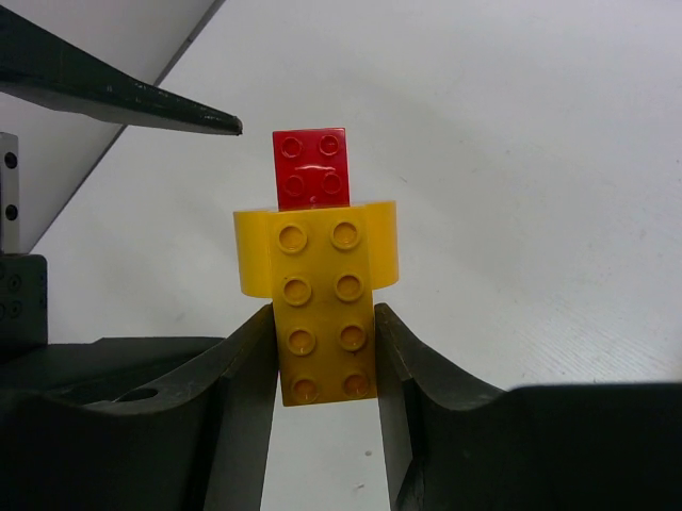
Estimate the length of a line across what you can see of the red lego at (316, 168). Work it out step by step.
Real size ≈ 3.0 cm
Endpoints: (276, 171), (347, 166)
Size in pixels = sqrt((347 - 276)^2 + (171 - 166)^2) = 71 px
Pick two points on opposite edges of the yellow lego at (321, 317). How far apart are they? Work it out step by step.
Real size ≈ 6.1 cm
Endpoints: (314, 209), (327, 402)
Size in pixels = sqrt((327 - 314)^2 + (402 - 209)^2) = 193 px
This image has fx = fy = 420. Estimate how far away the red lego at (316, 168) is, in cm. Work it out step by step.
Distance = focal length * real size / size in pixels = 420 * 3.0 / 71 = 17.7 cm
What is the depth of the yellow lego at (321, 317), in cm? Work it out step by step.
Distance = focal length * real size / size in pixels = 420 * 6.1 / 193 = 13.3 cm
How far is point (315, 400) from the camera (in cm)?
13.4
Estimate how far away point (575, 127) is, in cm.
36.2
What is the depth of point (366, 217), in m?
0.13
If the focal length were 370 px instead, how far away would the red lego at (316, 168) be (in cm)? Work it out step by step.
Distance = focal length * real size / size in pixels = 370 * 3.0 / 71 = 15.6 cm
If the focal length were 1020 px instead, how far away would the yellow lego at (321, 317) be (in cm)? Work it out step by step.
Distance = focal length * real size / size in pixels = 1020 * 6.1 / 193 = 32.2 cm
